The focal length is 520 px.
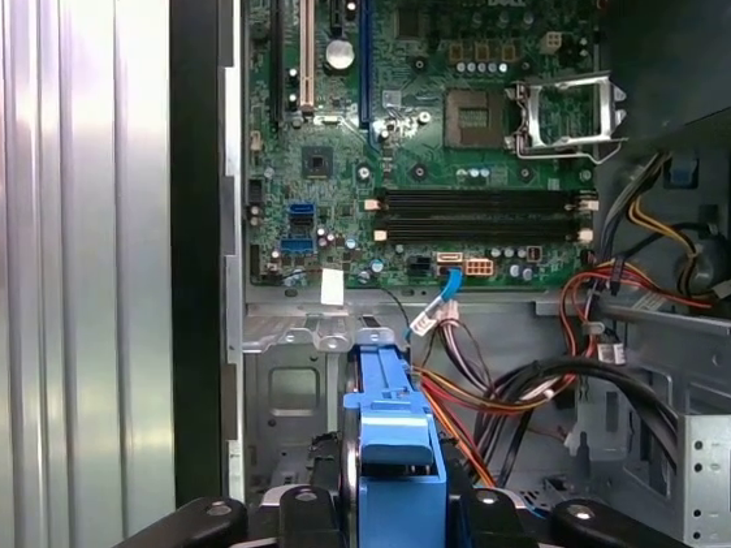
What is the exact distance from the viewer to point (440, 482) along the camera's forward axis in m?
0.119

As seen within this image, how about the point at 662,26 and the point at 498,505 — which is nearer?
the point at 498,505

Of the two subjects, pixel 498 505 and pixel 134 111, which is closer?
pixel 498 505

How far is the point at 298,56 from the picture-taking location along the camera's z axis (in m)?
0.349

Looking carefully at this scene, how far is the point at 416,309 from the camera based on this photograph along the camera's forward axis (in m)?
0.373

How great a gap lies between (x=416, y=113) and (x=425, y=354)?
171mm

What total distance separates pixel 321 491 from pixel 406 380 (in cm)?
6.2

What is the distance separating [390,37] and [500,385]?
24.8cm

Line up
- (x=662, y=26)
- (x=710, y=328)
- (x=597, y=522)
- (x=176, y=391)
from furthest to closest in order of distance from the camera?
(x=662, y=26) → (x=710, y=328) → (x=176, y=391) → (x=597, y=522)

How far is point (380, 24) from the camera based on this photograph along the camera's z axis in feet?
1.172

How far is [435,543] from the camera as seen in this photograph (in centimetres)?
11.8

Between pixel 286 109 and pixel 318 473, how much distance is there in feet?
0.915

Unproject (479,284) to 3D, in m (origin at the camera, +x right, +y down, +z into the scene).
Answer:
(0.080, 0.007, 0.368)

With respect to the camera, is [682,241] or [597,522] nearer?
[597,522]

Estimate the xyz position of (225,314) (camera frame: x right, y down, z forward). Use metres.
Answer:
(-0.057, 0.016, 0.208)

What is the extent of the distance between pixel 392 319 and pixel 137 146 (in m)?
0.223

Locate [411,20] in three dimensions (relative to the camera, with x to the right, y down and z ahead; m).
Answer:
(0.032, -0.177, 0.357)

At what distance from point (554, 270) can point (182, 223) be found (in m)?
0.268

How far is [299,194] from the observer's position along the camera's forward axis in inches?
14.02

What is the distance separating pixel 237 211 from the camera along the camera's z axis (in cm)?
20.7

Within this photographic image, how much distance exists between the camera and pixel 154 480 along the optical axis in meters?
0.371

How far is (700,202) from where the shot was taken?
1.259 ft

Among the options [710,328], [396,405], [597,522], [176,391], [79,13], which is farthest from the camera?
[79,13]
